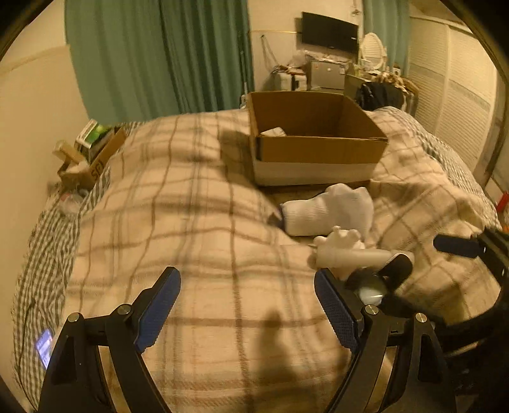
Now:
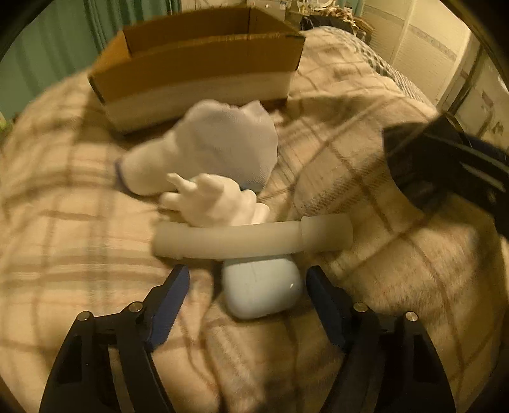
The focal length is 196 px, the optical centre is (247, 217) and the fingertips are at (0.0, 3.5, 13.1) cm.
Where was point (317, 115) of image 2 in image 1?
[391, 196]
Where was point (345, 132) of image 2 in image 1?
[408, 211]
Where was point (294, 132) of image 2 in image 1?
[378, 207]
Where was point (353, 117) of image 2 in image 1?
[413, 200]
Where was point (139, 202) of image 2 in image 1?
[291, 238]
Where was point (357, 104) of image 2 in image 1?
[415, 190]
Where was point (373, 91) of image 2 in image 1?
[425, 175]
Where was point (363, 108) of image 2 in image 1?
[419, 193]
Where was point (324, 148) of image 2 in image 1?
[397, 220]
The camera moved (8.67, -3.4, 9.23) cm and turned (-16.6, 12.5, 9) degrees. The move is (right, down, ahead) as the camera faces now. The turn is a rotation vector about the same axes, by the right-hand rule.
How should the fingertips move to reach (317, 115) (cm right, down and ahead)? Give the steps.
In image 1: (391, 196)
Lens distortion: too large to triangulate
Depth ≈ 18.1 cm
Right of the camera ≈ 7.6 cm
Down from the camera ≈ -11.0 cm
Offset = (right, down, depth) − fingertips = (7.6, -11.0, 18.1) − (0.0, 3.5, 13.1) = (7.6, -14.5, 5.0) cm
Between the fingers? no
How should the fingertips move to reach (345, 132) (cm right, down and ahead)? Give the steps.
In image 1: (408, 211)
Lens distortion: too large to triangulate
Depth ≈ 13.6 cm
Right of the camera ≈ 8.1 cm
Down from the camera ≈ -7.0 cm
Offset = (right, down, depth) − fingertips = (8.1, -7.0, 13.6) − (0.0, 3.5, 13.1) = (8.1, -10.5, 0.5) cm
Between the fingers? no
